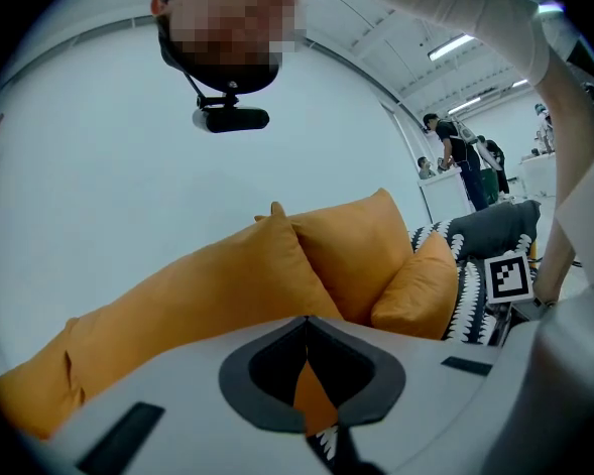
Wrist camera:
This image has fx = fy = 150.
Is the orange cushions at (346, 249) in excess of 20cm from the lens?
Yes

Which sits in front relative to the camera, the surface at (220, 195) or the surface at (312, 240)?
surface at (312, 240)

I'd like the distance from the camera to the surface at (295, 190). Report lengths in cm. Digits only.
54.3

